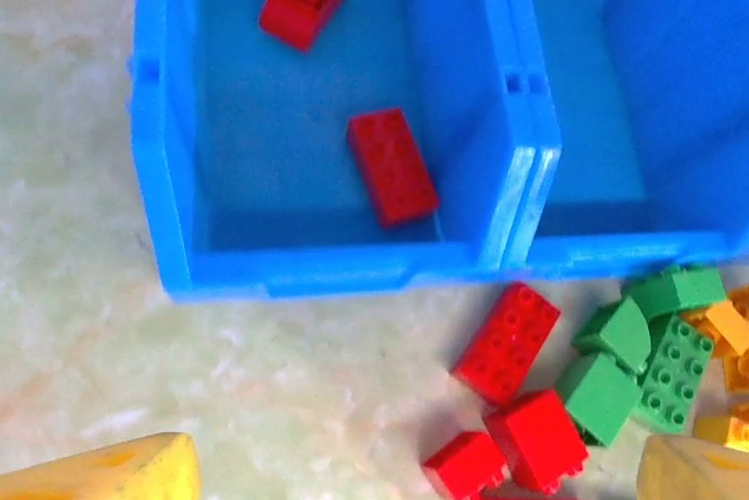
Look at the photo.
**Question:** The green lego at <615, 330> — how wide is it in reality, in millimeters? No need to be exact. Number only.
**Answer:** 35

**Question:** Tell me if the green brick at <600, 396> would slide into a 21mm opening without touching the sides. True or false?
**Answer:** false

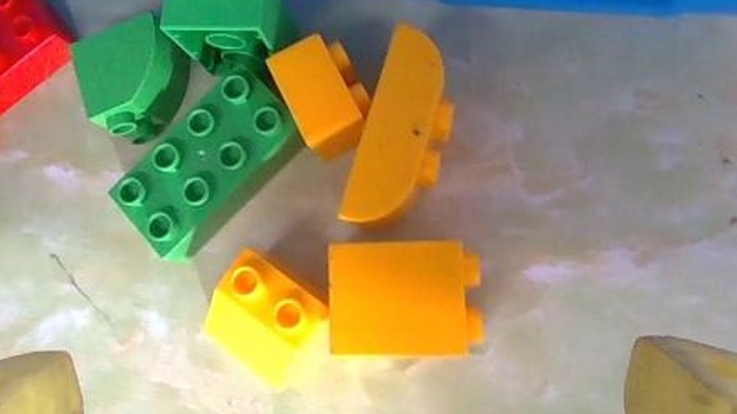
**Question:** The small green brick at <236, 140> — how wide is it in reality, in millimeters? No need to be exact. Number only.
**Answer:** 35

